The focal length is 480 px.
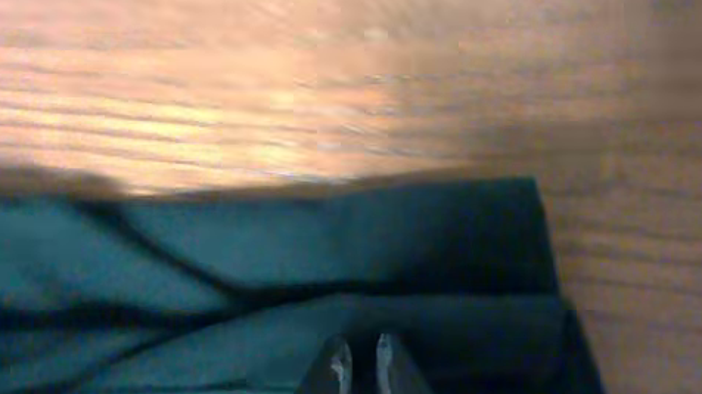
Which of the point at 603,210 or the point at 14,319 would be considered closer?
the point at 603,210

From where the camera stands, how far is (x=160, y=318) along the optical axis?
13.4cm

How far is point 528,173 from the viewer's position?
0.115 metres

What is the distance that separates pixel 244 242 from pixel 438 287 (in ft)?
0.172

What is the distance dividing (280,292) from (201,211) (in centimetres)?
3.2

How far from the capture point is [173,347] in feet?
0.431

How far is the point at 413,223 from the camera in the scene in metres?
0.120

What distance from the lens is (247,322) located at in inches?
4.97

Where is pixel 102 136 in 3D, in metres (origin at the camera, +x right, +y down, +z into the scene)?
(-0.075, -0.018, 0.145)

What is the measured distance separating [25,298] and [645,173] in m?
0.173

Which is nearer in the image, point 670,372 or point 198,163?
point 670,372

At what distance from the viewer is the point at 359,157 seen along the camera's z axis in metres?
0.125

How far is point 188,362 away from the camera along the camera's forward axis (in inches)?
5.12

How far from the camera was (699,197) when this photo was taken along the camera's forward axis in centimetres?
10.6

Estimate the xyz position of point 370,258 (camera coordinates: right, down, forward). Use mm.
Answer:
(5, 16, 121)

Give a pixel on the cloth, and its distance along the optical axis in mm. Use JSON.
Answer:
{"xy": [189, 303], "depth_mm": 132}

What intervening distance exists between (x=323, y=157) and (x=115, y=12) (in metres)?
0.081
